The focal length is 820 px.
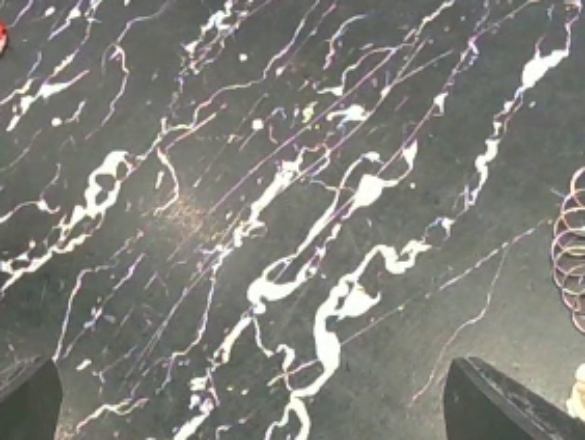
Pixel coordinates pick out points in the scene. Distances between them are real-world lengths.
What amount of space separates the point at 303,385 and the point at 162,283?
0.101 meters

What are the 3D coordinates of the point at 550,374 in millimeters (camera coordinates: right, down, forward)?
(117, 70, 371)

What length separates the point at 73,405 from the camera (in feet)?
1.413

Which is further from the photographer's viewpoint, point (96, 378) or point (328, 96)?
point (328, 96)

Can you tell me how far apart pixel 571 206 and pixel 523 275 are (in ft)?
0.137

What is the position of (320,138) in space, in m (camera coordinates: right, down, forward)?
(0.015, -0.045, 0.456)

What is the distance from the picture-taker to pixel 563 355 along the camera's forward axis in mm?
373

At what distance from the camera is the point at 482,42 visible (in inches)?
17.78

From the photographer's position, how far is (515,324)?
0.385 meters

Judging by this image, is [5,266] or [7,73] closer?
[5,266]

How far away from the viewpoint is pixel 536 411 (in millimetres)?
113

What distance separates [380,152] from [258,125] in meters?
0.075

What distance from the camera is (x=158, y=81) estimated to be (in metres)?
0.504

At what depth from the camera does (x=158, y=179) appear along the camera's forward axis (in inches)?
18.69

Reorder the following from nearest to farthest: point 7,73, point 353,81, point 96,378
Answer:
point 96,378, point 353,81, point 7,73

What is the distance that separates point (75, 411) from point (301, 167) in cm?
18.1

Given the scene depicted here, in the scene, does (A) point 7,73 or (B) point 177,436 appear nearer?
(B) point 177,436

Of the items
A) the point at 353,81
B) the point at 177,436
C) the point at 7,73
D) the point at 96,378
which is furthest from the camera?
the point at 7,73

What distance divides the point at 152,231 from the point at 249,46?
5.01 inches

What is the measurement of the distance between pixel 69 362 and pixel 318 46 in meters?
0.229

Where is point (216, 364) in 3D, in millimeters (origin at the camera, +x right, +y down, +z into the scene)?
(-39, 75, 418)

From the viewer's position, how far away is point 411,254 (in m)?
0.413

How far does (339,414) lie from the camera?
1.280 feet
